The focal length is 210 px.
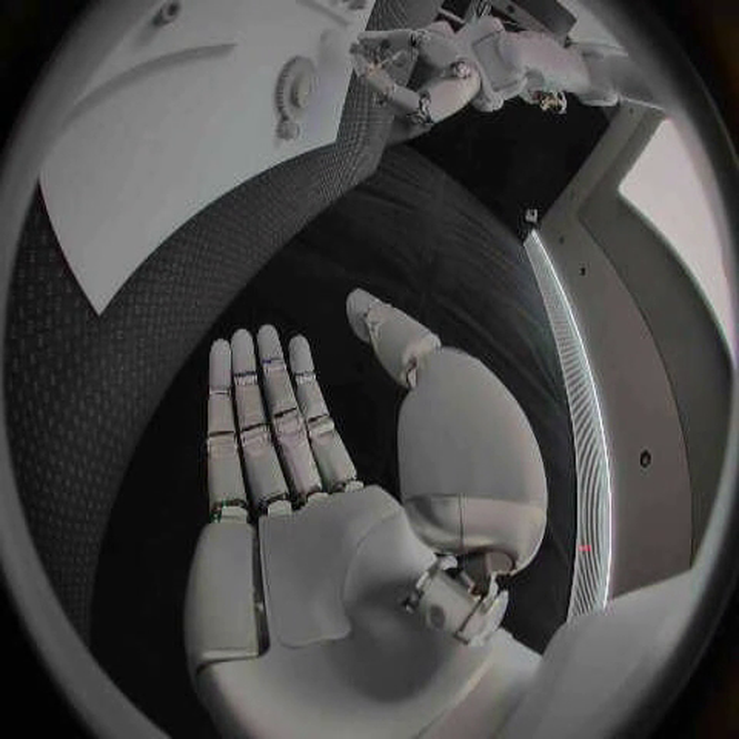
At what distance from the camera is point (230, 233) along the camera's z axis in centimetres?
18.8

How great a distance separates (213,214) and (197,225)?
20mm

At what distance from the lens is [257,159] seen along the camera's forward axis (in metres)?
0.162

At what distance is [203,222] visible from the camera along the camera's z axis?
0.143 meters

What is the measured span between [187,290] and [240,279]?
99 mm

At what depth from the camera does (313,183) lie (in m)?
0.309

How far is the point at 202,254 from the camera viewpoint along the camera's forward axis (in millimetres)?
162

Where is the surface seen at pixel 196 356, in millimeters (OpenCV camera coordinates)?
(-225, -13, 220)

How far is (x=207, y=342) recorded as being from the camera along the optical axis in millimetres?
233

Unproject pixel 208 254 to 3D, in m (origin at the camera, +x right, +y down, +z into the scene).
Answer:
(-0.168, -0.098, 0.171)

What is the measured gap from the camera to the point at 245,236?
0.219 metres

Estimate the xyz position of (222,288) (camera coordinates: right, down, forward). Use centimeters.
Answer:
(-18.4, -8.3, 22.2)

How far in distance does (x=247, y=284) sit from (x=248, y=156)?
159 millimetres

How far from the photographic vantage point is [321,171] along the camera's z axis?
0.307 metres

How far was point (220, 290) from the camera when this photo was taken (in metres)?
0.220
